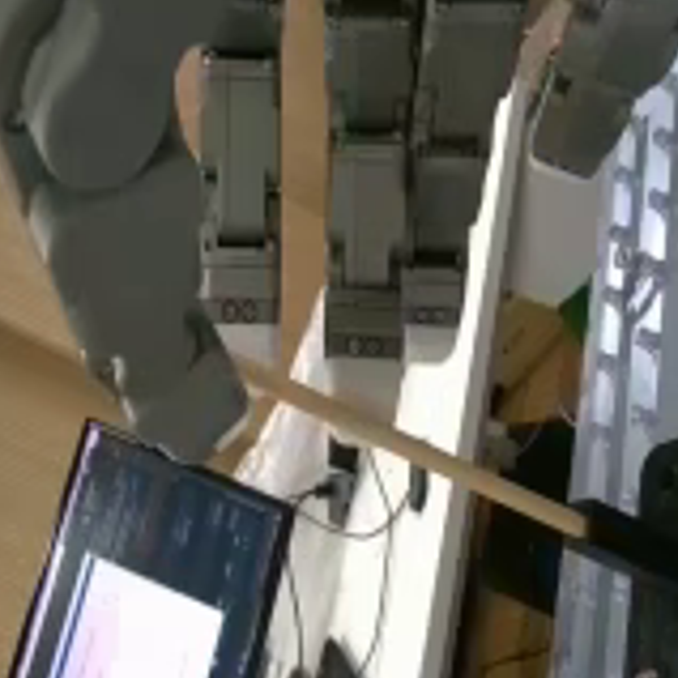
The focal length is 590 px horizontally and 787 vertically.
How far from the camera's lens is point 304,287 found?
2500 mm

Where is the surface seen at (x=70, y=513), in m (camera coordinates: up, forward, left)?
(-0.189, 0.826, 0.386)

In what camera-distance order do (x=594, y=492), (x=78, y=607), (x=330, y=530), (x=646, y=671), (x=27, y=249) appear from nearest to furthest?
(x=646, y=671) < (x=594, y=492) < (x=78, y=607) < (x=330, y=530) < (x=27, y=249)

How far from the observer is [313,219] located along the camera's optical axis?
2.569 m

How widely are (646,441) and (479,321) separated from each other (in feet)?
1.219

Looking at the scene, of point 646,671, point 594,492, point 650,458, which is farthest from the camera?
point 594,492

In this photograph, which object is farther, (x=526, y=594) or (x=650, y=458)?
(x=526, y=594)

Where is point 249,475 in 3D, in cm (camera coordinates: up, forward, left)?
(-15.8, 89.5, 13.8)

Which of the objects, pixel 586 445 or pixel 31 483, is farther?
pixel 31 483

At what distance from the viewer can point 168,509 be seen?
32.74 inches

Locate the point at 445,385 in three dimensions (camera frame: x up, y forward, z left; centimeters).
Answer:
(-3.8, 62.7, -11.3)

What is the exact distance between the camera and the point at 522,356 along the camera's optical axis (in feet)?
6.574

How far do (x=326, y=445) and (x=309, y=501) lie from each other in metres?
0.089

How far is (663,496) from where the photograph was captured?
190 mm

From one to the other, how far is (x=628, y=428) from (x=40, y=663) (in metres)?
0.829

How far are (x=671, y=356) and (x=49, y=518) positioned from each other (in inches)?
102.11

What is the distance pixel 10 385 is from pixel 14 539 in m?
0.479

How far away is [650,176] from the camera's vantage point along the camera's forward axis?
266 millimetres

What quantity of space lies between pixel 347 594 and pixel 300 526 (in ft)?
1.008

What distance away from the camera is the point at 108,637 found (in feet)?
2.621

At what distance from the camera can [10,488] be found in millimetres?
2372

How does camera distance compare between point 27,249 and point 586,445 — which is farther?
point 27,249

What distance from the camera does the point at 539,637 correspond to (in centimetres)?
145.4
